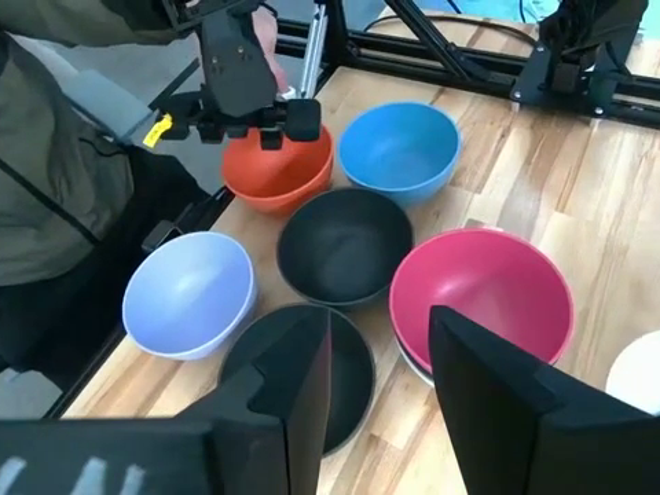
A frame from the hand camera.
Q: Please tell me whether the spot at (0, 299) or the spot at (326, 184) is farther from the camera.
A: The spot at (0, 299), by depth.
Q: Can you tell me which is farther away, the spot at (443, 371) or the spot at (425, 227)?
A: It would be the spot at (425, 227).
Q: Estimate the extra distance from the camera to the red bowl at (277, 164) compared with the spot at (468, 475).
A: Close to 21.7 in.
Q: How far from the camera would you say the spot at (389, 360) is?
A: Depth: 18.6 in.
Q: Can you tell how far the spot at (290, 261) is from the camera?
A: The depth is 19.8 in.
